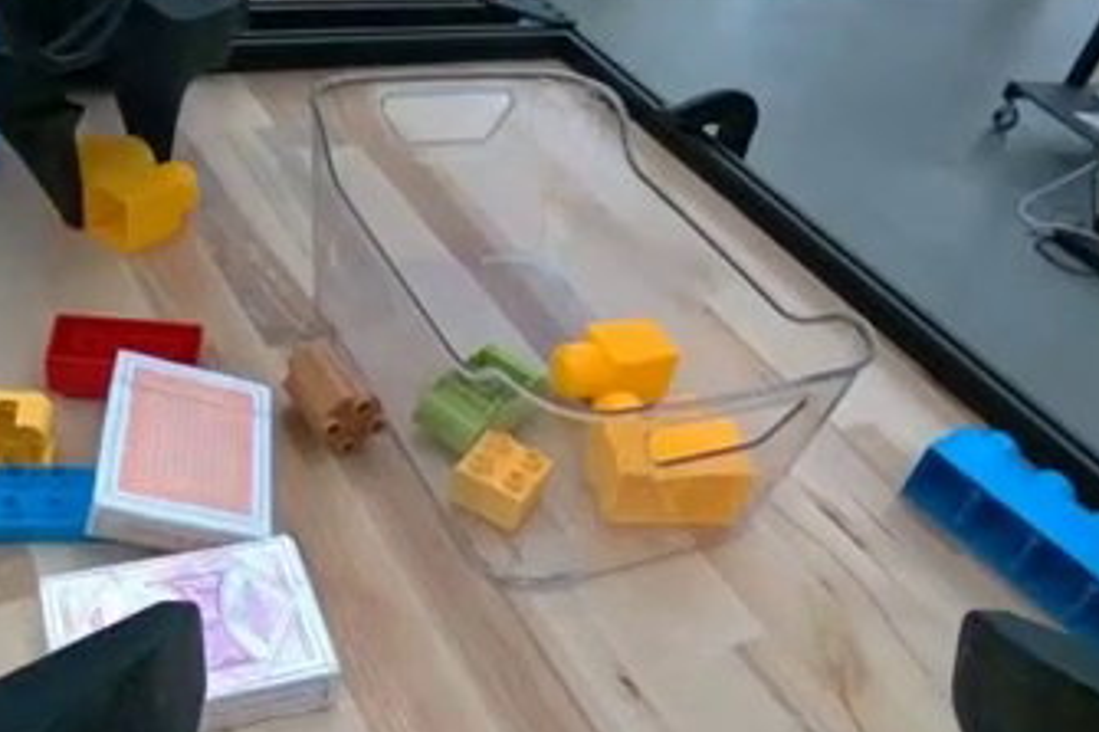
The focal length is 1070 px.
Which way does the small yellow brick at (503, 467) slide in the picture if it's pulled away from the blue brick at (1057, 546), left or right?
left
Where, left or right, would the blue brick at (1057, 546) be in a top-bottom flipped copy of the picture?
right
